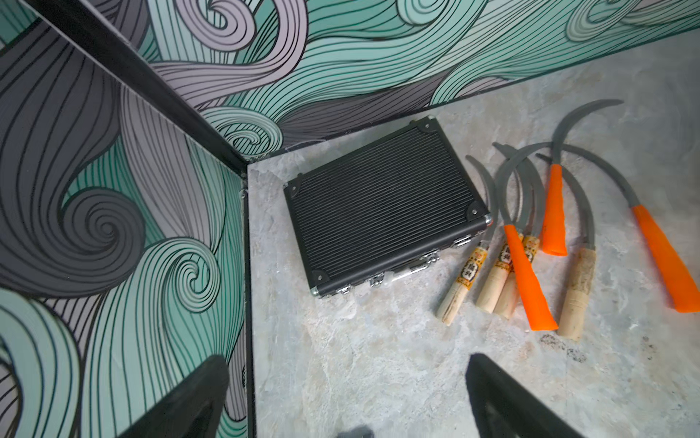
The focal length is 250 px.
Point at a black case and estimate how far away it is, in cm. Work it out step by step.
Position in the image: (382, 209)
Edges: (299, 250), (466, 172)
Size in pixels = sqrt((466 - 299)^2 + (250 - 172)^2) = 184 px
Real size: about 29.4 cm
Distance from the camera = focal length * real size / size in pixels = 250 * 29.4 / 184 = 39.9 cm
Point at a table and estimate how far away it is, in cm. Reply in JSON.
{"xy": [378, 334], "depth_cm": 40.6}
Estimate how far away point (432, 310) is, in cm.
39.9
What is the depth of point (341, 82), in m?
0.451
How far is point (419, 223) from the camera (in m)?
0.382
